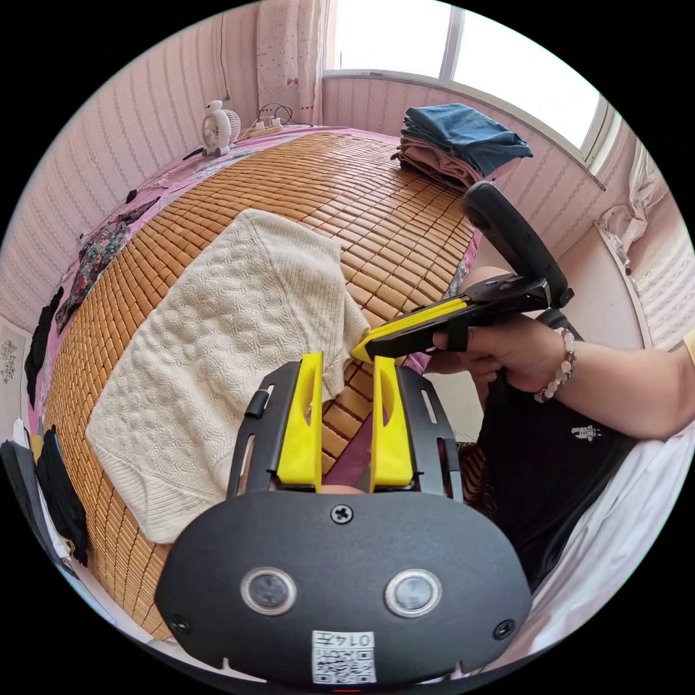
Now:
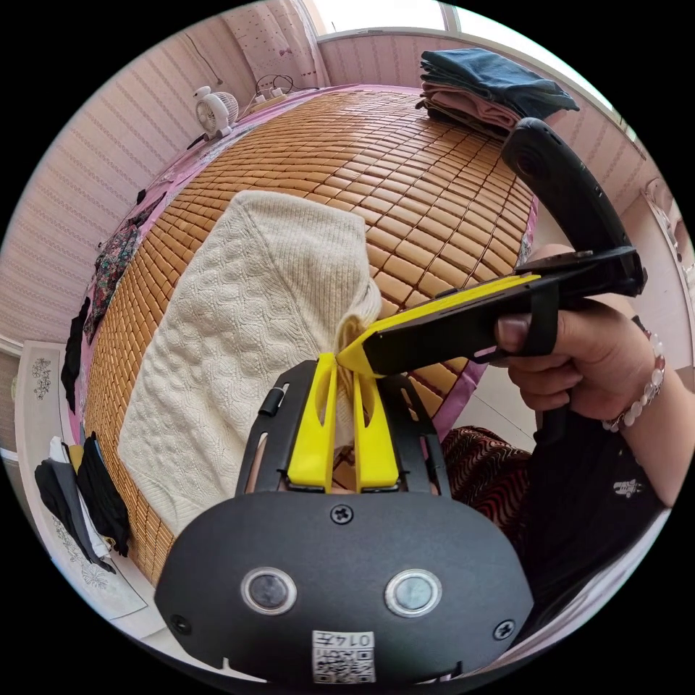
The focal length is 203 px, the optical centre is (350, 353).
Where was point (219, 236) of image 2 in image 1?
[227, 240]
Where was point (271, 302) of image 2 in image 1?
[267, 296]
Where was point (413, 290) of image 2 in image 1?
[372, 296]
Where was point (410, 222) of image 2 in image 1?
[373, 250]
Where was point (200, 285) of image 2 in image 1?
[207, 275]
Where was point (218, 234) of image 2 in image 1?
[227, 239]
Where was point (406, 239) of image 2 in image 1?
[369, 262]
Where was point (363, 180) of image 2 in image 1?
[340, 216]
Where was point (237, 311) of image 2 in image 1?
[239, 298]
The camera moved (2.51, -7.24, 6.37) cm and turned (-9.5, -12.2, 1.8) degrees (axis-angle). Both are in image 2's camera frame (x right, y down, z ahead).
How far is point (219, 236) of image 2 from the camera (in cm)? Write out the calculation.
Match in image 1: (227, 240)
Lens distortion: too large to triangulate
Estimated depth ≈ 21.5 cm
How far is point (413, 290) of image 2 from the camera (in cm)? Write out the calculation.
Match in image 1: (372, 296)
Lens distortion: small
Corrected for the turn = (372, 296) rotated by (9.5, 12.2, -1.8) degrees = (418, 252)
Shift in y = 252 - 290 = -38 px
Pixels from centre = 252 - 353 = -101 px
Depth = (focal length · move down - pixels from centre · move ahead) / shift = (203 · (-7.24) - (-101) · 6.37) / (-38) = (-1469.72 - (-643.37)) / (-38) = -826.35 / (-38) = 21.7 cm
